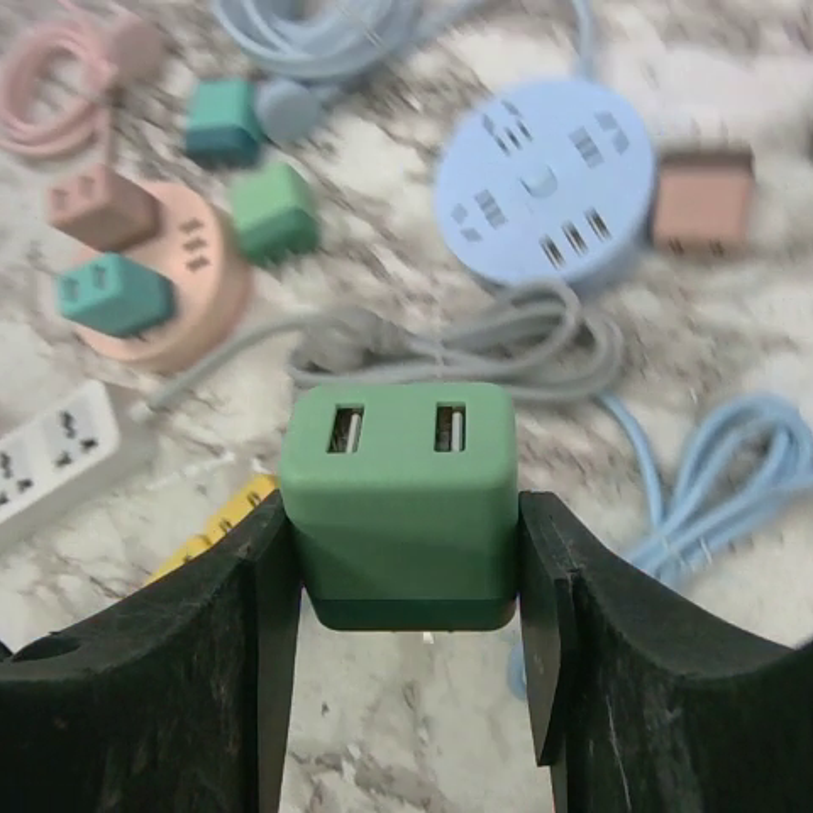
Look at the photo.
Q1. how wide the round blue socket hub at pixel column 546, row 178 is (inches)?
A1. I'd say 4.2 inches.

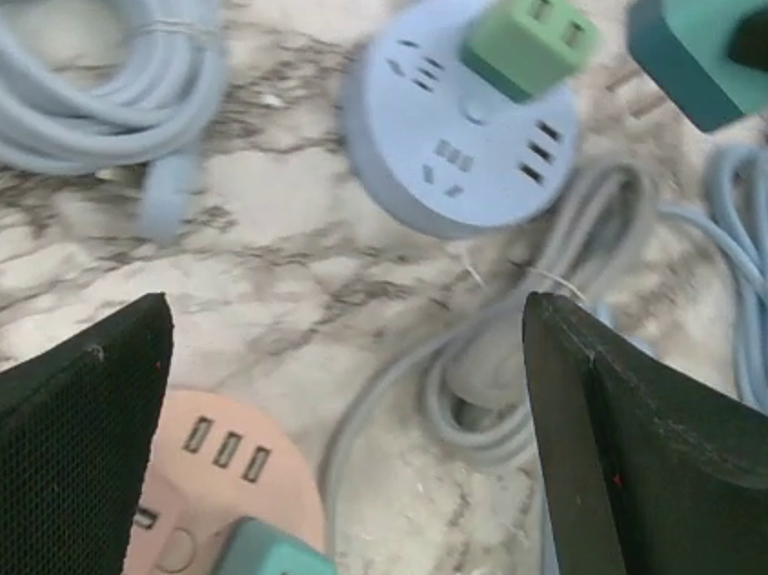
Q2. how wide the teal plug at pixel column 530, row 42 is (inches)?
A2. I'd say 1.7 inches.

